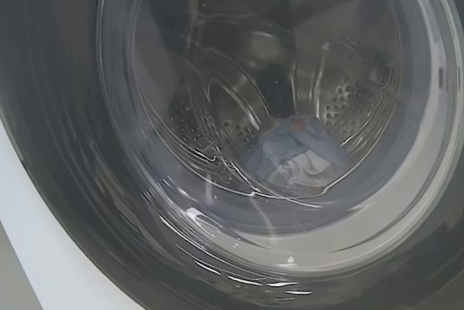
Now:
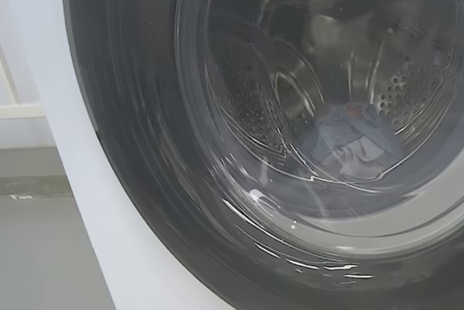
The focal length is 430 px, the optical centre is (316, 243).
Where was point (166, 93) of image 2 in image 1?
[94, 112]
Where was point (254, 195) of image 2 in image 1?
[192, 214]
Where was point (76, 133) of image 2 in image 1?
[0, 158]
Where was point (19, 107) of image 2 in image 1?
out of view
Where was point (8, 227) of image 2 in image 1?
out of view
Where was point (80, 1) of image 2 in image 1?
out of view
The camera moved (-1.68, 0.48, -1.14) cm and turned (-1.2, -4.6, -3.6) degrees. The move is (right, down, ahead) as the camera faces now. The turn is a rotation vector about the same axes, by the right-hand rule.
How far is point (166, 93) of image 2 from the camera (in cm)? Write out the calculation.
Match in image 1: (94, 112)
Lens distortion: small
With the camera's turn undone = (94, 112) rotated by (1.2, 4.6, 3.6) degrees = (143, 95)
Disparity in x = 143 - 166 = -23 px
Pixels from centre = 143 - 316 = -173 px
Depth = (focal length · move right - pixels from centre · move ahead) / disparity = (430 · (-1.68) - (-173) · (-1.14)) / (-23) = (-722.4 - 197.22) / (-23) = -919.62 / (-23) = 40.0 cm
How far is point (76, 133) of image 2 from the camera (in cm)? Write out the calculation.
Match in image 1: (0, 158)
Lens distortion: too large to triangulate
Depth by eye ≈ 41.9 cm
